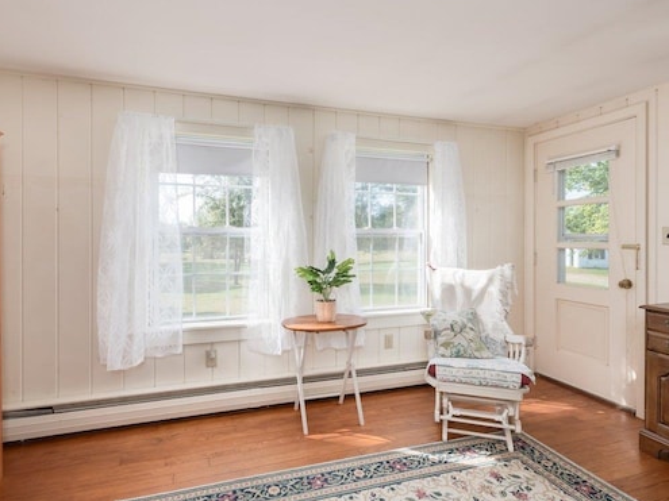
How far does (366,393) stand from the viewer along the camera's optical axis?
350 cm

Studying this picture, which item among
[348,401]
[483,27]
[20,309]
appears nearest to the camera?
[483,27]

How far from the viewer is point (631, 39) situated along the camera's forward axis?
2.29 metres

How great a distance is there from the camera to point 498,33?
220 centimetres

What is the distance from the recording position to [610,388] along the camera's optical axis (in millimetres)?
3321

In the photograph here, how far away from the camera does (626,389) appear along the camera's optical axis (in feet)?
10.5

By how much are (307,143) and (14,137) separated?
198cm

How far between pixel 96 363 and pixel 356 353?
1.95 meters

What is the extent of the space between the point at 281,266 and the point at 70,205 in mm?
1486

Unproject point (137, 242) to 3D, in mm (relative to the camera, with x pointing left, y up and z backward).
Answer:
(1341, 54, -2739)

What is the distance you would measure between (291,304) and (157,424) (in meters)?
1.28

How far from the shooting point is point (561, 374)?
3744mm

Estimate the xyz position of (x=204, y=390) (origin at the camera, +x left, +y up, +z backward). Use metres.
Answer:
(0.97, -1.05, -3.01)

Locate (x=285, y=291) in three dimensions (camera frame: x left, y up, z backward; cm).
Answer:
(38, -31, -313)

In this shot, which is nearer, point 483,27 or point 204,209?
point 483,27

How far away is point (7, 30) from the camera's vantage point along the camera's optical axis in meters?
2.08

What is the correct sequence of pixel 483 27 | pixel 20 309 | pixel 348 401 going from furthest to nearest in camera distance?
pixel 348 401 > pixel 20 309 > pixel 483 27

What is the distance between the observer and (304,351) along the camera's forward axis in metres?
3.02

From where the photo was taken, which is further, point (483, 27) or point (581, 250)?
point (581, 250)

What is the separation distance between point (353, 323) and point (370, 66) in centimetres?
171

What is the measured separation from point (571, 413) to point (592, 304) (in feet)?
3.05

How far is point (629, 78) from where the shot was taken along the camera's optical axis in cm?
285

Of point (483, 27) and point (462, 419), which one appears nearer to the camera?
point (483, 27)
